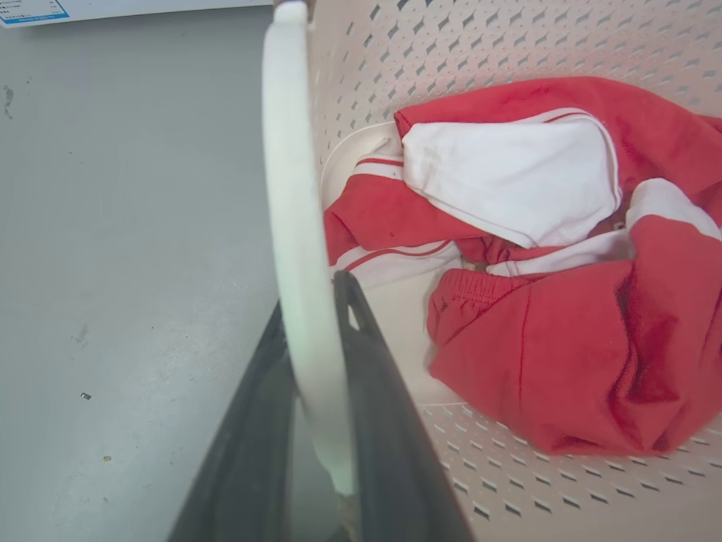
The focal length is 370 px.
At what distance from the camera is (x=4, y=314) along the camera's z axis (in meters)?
0.370

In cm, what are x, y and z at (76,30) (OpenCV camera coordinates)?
(-36.1, -30.7, 41.6)

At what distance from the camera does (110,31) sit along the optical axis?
41.7cm

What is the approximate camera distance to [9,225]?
38.1 centimetres

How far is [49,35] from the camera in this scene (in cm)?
41.2

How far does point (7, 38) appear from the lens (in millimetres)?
405

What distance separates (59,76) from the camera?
41.0 centimetres

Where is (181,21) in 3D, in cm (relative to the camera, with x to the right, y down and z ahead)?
(-22.4, -31.3, 42.6)

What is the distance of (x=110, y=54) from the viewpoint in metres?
0.417

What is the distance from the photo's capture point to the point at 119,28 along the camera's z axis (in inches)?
16.44

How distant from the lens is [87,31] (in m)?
0.416

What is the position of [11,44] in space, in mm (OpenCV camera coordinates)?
(-446, -291, 406)
